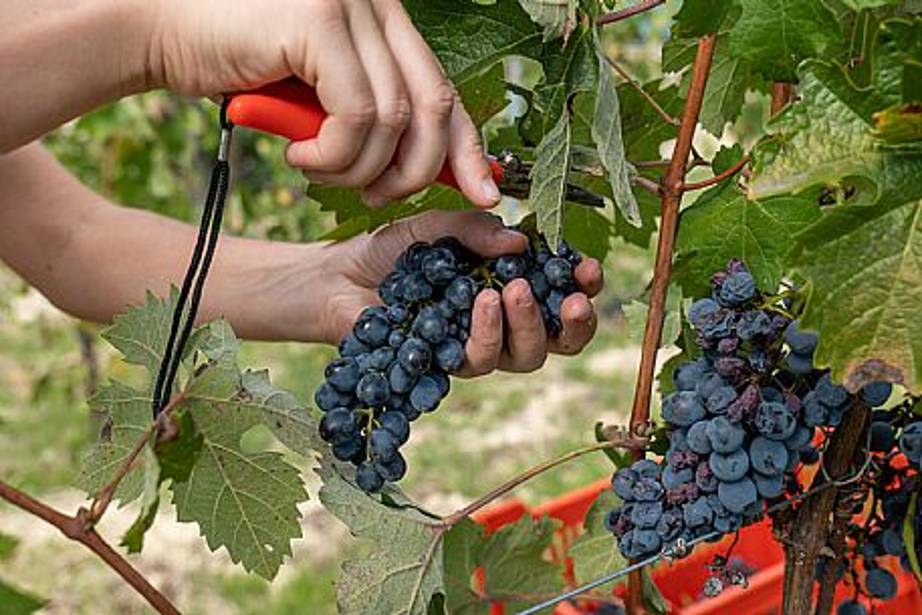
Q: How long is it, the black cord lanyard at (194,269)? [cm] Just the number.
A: 15.9
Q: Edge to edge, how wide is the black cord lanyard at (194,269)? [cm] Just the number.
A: 0.8
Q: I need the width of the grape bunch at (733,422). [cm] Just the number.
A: 7.5
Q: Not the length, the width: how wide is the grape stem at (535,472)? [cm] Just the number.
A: 0.3
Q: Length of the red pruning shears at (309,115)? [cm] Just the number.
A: 18.1
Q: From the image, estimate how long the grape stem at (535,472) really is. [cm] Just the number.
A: 10.6
